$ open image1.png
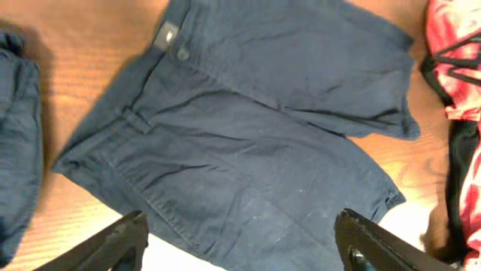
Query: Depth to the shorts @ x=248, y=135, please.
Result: The camera is 38.4 cm from the shorts @ x=248, y=135.
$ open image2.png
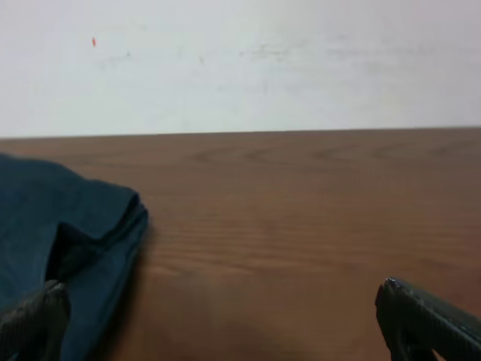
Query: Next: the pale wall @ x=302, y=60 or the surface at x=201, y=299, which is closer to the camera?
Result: Going with the surface at x=201, y=299.
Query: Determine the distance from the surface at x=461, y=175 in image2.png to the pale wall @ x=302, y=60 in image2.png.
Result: Around 30.2 cm, point to point.
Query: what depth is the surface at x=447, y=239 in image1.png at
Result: The surface at x=447, y=239 in image1.png sits about 52.1 cm away.
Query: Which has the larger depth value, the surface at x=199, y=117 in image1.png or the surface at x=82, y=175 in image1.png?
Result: That would be the surface at x=199, y=117 in image1.png.
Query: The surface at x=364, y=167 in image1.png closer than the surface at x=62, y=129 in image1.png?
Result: No.
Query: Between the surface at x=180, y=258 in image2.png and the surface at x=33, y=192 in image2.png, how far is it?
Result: Close to 15.7 cm.
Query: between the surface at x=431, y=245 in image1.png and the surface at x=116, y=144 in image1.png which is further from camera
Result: The surface at x=431, y=245 in image1.png is deeper.
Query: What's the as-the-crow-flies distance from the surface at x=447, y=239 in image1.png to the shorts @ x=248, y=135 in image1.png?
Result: ~50.5 cm
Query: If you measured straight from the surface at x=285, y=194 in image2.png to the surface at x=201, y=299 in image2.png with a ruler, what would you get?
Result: About 19.7 cm, straight-line.
